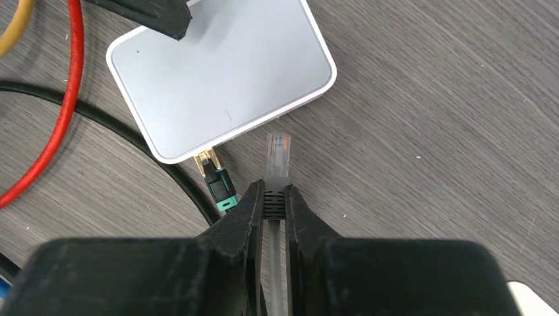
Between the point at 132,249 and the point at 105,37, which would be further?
the point at 105,37

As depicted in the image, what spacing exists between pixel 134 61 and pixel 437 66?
169 millimetres

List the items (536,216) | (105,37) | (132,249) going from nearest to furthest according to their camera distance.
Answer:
(132,249) < (105,37) < (536,216)

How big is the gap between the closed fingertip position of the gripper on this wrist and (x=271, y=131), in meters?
0.04

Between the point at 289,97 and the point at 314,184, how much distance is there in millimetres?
60

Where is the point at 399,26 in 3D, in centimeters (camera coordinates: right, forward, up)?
(6.9, 16.5, 7.7)

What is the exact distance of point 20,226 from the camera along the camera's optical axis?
178 mm

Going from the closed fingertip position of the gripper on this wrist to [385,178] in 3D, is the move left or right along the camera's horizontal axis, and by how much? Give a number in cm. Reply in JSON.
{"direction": "right", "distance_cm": 6.9}

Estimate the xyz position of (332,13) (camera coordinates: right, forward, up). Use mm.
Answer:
(30, 163, 84)

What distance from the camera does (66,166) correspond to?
173mm

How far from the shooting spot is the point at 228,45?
0.464 ft

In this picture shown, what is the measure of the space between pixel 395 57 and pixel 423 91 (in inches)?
1.06

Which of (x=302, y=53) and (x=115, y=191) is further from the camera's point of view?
(x=115, y=191)

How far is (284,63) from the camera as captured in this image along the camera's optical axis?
0.467 ft

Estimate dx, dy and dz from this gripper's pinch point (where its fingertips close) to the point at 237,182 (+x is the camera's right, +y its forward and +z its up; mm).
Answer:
(-24, 27, 3)

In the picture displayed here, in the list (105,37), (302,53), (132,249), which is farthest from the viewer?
(105,37)

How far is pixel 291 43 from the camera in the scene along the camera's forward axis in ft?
0.46

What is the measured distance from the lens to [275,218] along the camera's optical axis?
0.13 m

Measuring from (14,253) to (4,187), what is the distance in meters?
0.04

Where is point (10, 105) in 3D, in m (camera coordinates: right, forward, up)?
(-0.159, 0.167, 0.032)

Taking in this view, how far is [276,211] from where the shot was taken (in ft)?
0.44

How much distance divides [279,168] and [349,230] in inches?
2.85

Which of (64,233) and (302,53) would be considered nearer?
(302,53)

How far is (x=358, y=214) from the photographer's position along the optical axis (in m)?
0.18

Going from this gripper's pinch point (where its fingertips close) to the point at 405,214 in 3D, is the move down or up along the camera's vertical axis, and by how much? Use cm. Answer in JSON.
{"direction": "down", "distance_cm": 1.9}

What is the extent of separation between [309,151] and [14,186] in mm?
178

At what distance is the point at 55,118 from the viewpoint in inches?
6.62
